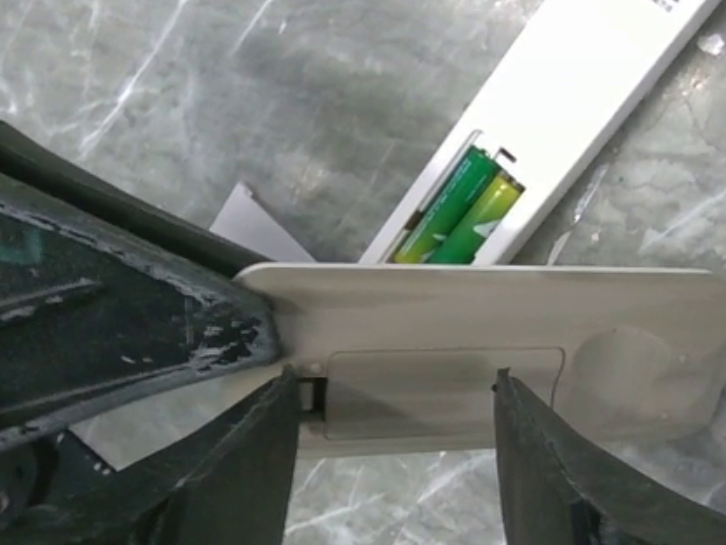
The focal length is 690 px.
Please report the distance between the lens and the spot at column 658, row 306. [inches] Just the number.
6.5

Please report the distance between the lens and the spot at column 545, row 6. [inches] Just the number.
7.3

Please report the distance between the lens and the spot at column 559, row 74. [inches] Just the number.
7.3

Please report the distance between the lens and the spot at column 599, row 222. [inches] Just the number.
8.0

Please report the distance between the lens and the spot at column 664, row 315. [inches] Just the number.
6.5

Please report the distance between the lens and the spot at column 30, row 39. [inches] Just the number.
12.3

